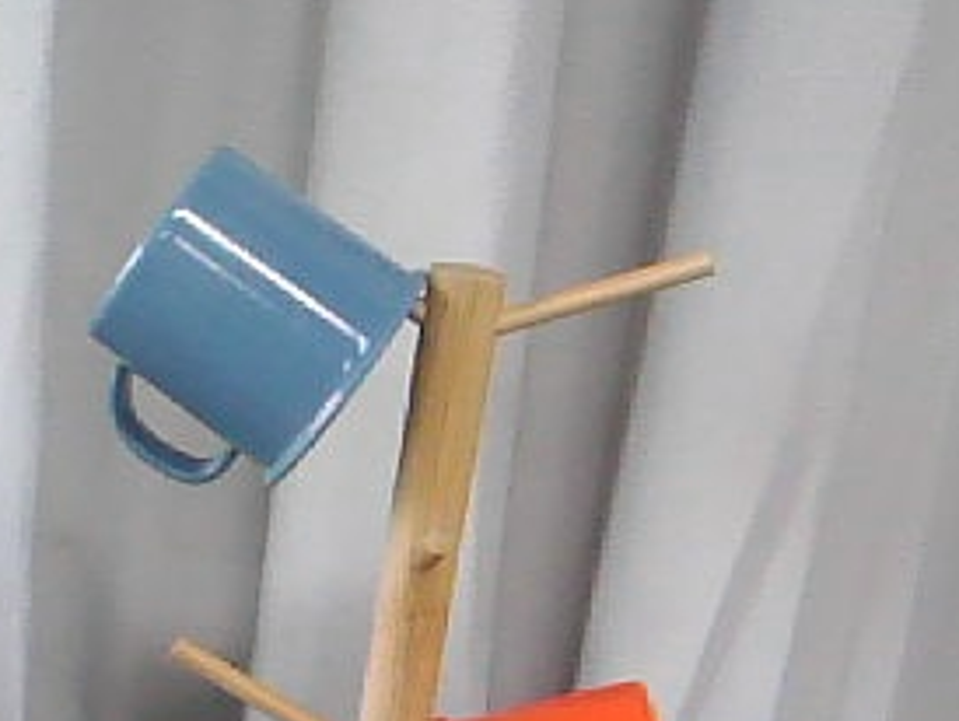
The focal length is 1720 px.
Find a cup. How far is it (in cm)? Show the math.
Position in the image: (250, 306)
Opposite edges: (131, 263), (338, 407)
Size in pixels = √((338 − 131)² + (407 − 263)²) = 252 px
Real size ≈ 6.6 cm
Depth = focal length × real size / size in pixels = 1720 × 6.6 / 252 = 45.0 cm
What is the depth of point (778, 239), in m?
0.608
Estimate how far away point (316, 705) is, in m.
0.705
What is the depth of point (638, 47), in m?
0.625
